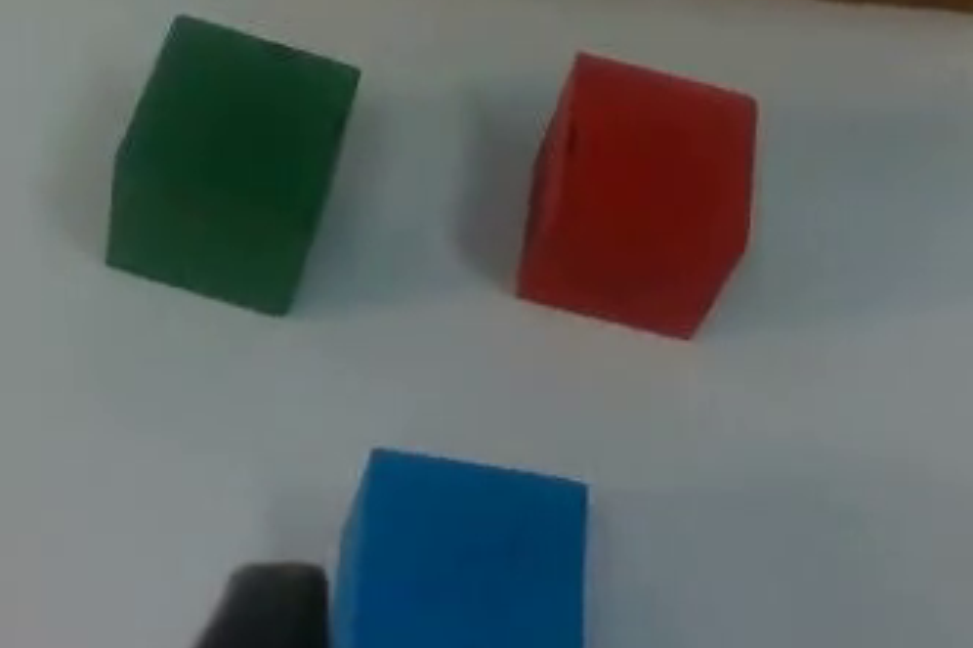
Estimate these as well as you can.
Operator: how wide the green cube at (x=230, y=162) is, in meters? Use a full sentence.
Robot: Edge to edge, the green cube at (x=230, y=162) spans 0.051 meters.
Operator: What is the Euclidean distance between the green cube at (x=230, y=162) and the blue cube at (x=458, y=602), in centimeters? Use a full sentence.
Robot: Going straight from the green cube at (x=230, y=162) to the blue cube at (x=458, y=602) covers 11.9 centimeters.
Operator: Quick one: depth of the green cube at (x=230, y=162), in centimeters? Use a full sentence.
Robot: Relative to the camera, the green cube at (x=230, y=162) sits at a depth of 43.2 centimeters.
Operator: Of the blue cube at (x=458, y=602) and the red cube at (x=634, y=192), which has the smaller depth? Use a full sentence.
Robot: Between the blue cube at (x=458, y=602) and the red cube at (x=634, y=192), the one more in the foreground is the blue cube.
